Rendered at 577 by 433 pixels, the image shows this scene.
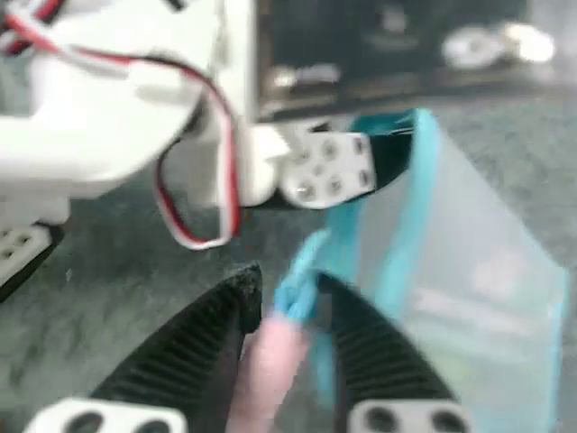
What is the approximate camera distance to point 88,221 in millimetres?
216

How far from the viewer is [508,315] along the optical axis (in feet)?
0.899

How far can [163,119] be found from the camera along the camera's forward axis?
0.097 metres

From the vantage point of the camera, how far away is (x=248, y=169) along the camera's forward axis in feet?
0.368

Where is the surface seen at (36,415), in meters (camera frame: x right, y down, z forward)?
(-0.129, 0.098, 0.200)

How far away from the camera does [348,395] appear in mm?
78

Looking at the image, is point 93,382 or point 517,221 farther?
point 517,221

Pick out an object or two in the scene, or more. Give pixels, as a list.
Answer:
- pouch (469,253)

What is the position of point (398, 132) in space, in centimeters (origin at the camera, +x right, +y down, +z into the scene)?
(4.1, -3.4, 16.4)

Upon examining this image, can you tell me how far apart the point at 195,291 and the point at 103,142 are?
147 millimetres

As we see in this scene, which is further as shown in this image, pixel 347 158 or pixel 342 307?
pixel 347 158

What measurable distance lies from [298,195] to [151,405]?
0.067 meters

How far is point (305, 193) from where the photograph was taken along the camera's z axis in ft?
0.392

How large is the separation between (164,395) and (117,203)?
16.8 cm

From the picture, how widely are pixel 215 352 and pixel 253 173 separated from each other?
48 mm

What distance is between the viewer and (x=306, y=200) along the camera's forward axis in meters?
0.120

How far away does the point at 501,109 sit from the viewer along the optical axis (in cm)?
30.2

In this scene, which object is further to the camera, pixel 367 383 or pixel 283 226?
pixel 283 226
